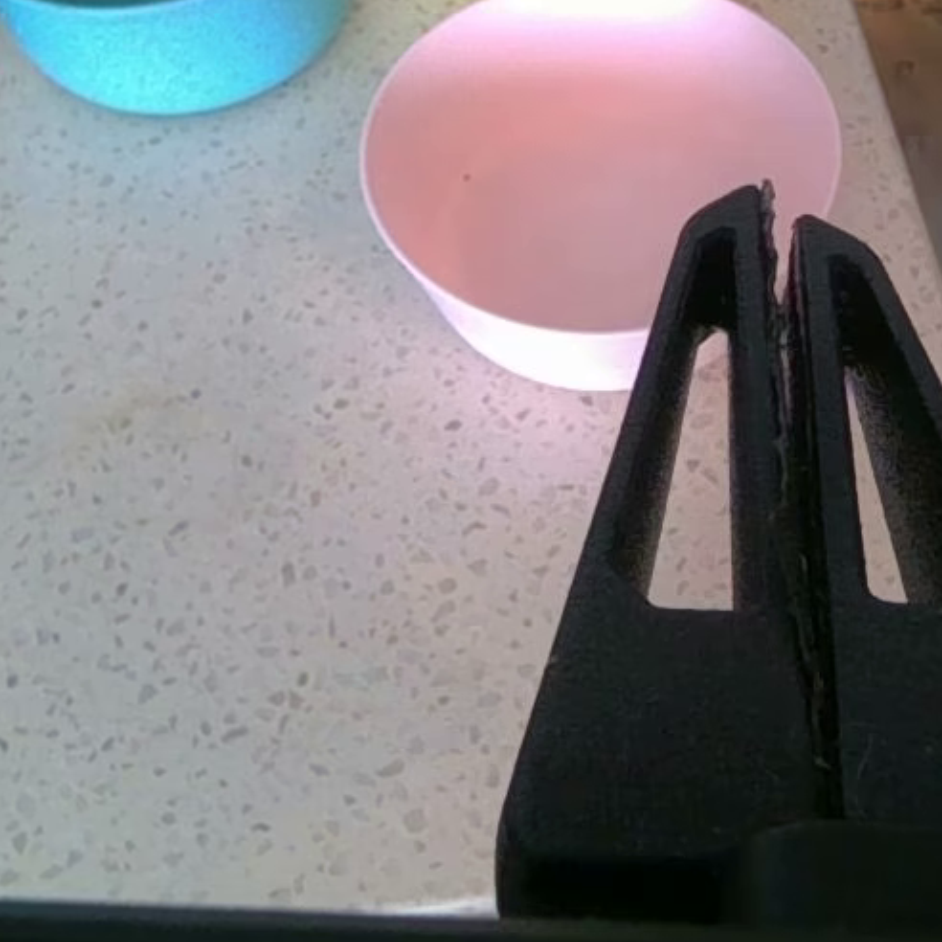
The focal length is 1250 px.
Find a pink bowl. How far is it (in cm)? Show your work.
Position in the image: (569, 142)
Opposite edges: (429, 297), (751, 11)
Apparent span = sqrt((751 - 429)^2 + (297 - 11)^2) = 431 px
Actual span: about 11.8 cm
Depth = focal length * actual span / apparent span = 1250 * 11.8 / 431 = 34.2 cm
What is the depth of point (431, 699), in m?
0.285
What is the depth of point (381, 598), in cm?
29.9
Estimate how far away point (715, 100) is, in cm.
35.7
